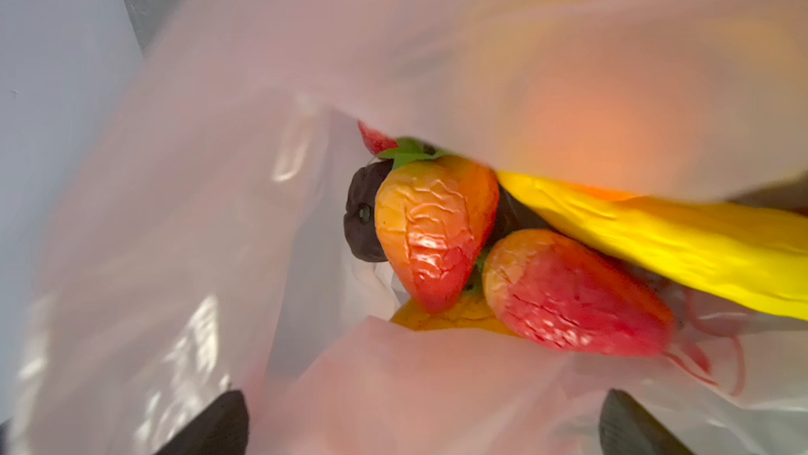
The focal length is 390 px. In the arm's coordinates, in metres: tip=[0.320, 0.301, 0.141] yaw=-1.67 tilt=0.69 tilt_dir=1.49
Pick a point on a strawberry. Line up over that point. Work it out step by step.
Strawberry: pixel (562, 293)
Spot straight below the gripper: (549, 254)
Error right in the picture ≈ 0.009 m
Error up in the picture ≈ -0.009 m
Picture right, in the arm's axes = (cos(yaw), sin(yaw)) = (cos(-1.67), sin(-1.67)) = (-0.099, -0.995)
Picture up, in the arm's axes = (-sin(yaw), cos(yaw)) = (0.995, -0.099)
Move = error right × picture right + error up × picture up = 0.009 × (-0.099, -0.995) + (-0.009) × (0.995, -0.099) = (-0.010, -0.008) m
Goal = tip + move = (0.320, 0.301) + (-0.010, -0.008) = (0.310, 0.293) m
Length of the move = √((-0.010)² + (-0.008)²) = 0.013 m
Lined up before moving (within 0.02 m)? 0.013 < 0.02, so yes
